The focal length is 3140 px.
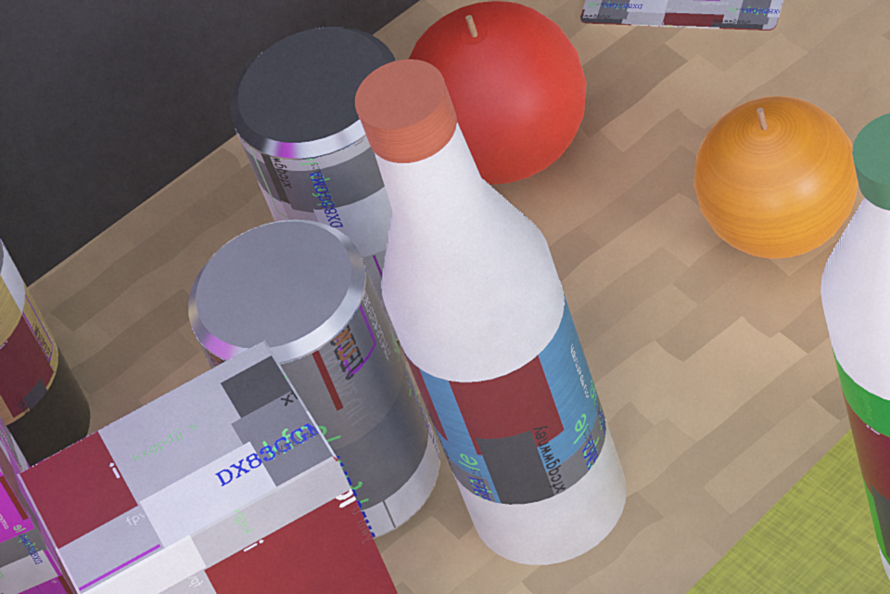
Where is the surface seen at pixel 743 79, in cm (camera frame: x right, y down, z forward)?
(12.4, -9.0, 129.8)

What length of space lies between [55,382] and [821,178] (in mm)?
309

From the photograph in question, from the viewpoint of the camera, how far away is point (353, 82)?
3.861ft

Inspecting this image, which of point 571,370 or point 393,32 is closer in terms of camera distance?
point 571,370

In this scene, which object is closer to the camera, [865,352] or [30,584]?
[865,352]

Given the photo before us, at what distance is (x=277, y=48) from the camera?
3.929ft

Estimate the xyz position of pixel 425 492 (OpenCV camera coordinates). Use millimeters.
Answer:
(-7, 74, 1194)

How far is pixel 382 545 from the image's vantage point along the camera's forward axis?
1193 mm

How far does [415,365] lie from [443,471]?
4.83 inches

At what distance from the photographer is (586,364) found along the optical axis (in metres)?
1.127

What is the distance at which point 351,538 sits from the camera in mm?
1059

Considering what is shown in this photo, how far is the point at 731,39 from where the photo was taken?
1.313m

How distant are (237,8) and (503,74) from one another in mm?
131

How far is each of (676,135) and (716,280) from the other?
80 millimetres

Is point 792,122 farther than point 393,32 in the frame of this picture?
No

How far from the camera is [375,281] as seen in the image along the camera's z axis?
1221 mm

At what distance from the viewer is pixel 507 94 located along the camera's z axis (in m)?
1.242
